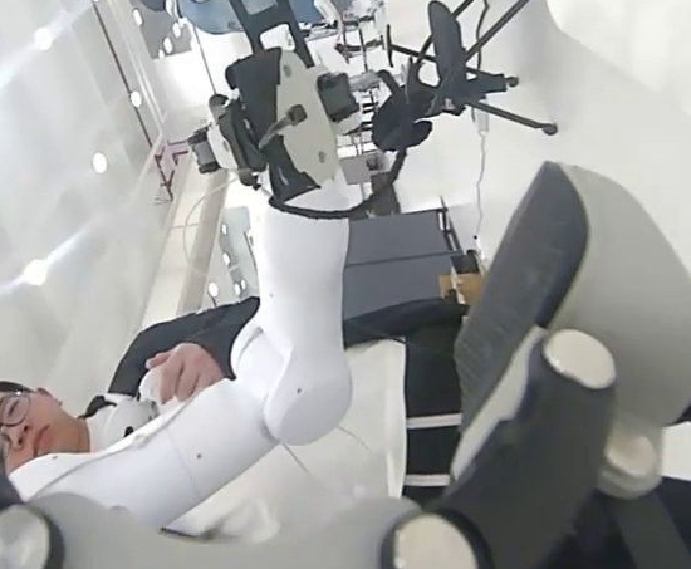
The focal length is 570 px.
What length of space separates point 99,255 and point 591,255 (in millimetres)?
7286

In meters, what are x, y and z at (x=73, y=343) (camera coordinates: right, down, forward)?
(-3.224, 0.696, 6.368)

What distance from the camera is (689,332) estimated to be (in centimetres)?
9.0

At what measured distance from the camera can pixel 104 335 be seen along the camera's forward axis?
6819 millimetres

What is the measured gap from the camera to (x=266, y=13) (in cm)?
31.2

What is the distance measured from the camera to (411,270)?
5259 mm

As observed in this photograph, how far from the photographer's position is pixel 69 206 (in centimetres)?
622.6

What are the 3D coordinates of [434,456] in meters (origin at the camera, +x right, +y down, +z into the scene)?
(0.099, 0.207, 0.823)

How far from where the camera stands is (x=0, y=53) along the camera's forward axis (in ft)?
17.060

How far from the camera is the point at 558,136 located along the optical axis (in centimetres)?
272.2

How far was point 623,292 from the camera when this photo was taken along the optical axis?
0.282ft

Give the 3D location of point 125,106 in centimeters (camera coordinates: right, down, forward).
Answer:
(-301.0, -241.6, 693.9)

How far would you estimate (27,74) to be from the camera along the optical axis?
5535mm

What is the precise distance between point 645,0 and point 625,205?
1.160 ft
